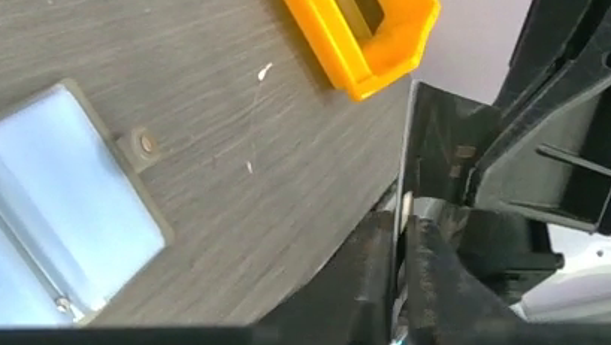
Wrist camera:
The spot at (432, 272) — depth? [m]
0.102 m
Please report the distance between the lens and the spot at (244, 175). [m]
0.457 m
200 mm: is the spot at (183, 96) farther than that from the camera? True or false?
true
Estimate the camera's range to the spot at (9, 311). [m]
0.294 m
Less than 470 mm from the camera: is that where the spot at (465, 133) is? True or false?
true
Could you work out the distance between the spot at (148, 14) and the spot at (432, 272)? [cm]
36.4 cm
